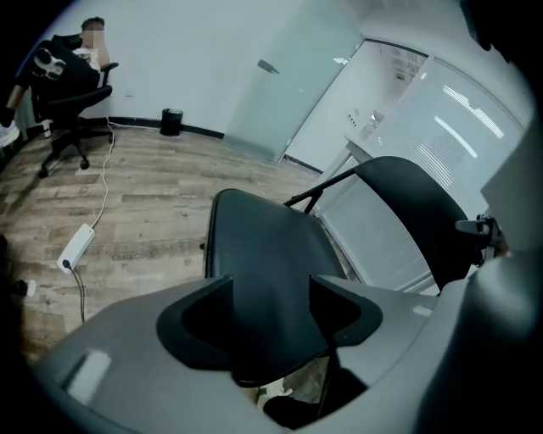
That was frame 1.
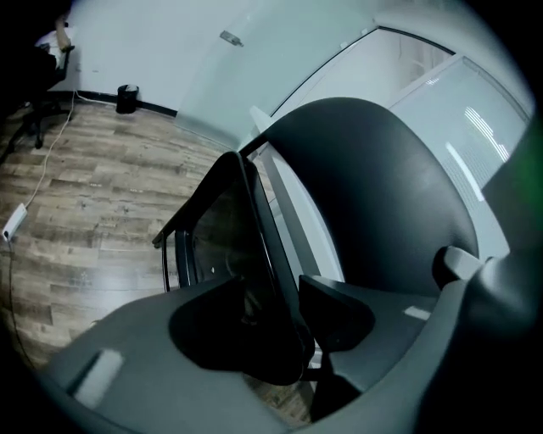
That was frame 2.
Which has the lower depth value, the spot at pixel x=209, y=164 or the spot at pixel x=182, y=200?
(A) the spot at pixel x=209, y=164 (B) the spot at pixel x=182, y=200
B
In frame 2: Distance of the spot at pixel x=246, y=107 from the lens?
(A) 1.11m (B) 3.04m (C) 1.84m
A
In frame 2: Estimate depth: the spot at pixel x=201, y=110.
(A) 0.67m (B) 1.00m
B
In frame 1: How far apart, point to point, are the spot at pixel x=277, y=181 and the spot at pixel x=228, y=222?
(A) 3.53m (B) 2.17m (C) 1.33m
C
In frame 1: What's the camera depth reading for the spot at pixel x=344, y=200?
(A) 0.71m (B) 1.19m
B
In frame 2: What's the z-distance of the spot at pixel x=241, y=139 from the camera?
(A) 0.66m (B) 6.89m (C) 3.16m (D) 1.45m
D
